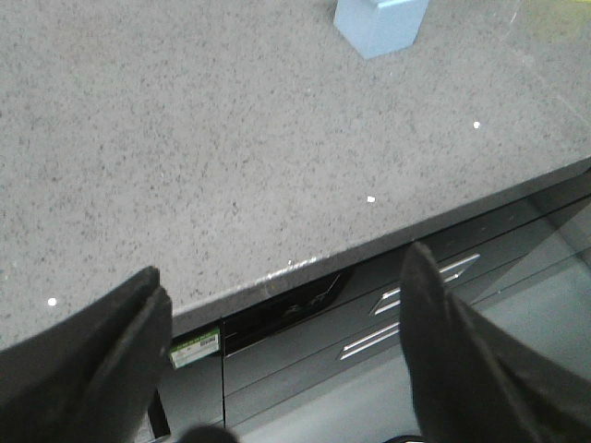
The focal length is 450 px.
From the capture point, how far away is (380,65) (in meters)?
0.44

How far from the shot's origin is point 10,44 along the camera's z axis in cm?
39.6

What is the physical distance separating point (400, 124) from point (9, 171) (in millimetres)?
308

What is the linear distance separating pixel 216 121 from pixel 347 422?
0.87 meters

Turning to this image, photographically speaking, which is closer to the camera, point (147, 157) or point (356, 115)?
point (147, 157)

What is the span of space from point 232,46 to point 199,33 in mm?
34

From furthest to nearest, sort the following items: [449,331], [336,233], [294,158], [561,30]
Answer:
[561,30]
[294,158]
[336,233]
[449,331]

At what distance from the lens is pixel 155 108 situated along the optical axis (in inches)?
14.77

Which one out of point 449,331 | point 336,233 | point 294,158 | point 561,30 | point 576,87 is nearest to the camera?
point 449,331

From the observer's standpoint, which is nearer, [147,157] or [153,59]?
[147,157]

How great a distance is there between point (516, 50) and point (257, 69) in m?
0.28

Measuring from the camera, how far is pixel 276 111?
389 mm

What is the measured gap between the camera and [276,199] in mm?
340

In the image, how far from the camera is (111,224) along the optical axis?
312 mm

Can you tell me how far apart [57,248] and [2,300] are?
0.140 ft

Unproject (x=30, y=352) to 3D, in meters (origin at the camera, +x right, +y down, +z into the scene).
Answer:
(-0.041, 0.024, 0.071)

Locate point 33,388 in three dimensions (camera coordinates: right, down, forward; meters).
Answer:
(-0.037, 0.026, 0.065)

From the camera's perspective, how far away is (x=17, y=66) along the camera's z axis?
1.254 ft

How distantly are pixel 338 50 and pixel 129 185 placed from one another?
0.24 metres

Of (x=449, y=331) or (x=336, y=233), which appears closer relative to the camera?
(x=449, y=331)

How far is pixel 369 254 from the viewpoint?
0.35 meters

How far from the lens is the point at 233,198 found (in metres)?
0.34

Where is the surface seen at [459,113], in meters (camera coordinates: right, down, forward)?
(0.149, -0.079, 0.415)
